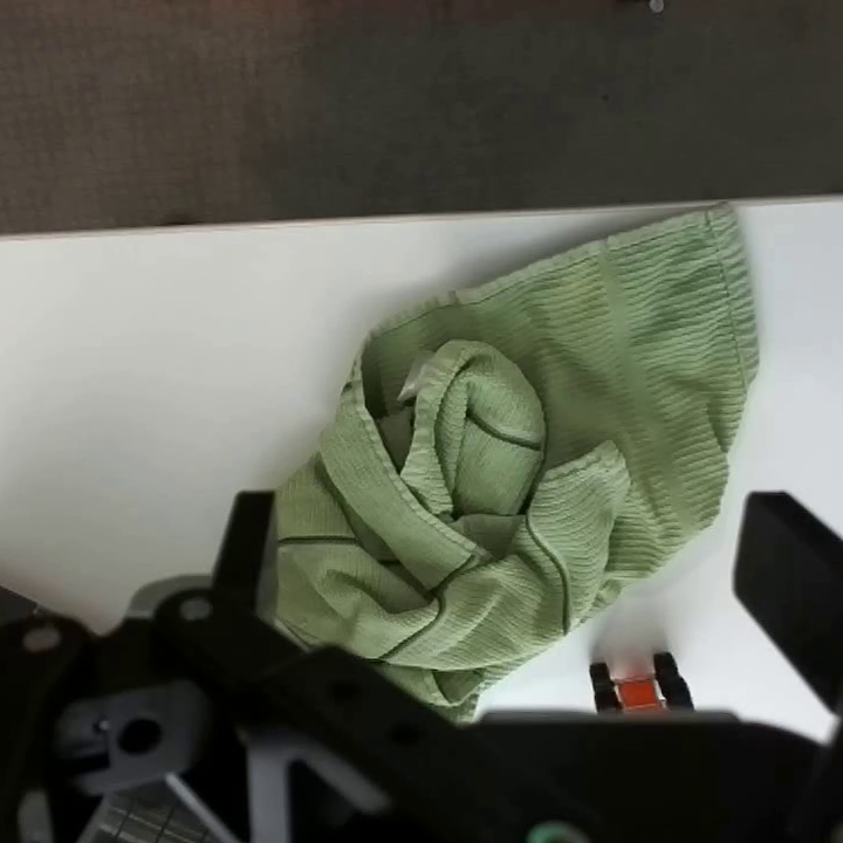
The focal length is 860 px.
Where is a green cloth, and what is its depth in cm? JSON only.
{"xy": [502, 489], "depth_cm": 48.9}
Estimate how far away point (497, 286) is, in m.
0.466
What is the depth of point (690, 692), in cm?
55.3
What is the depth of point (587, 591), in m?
0.485
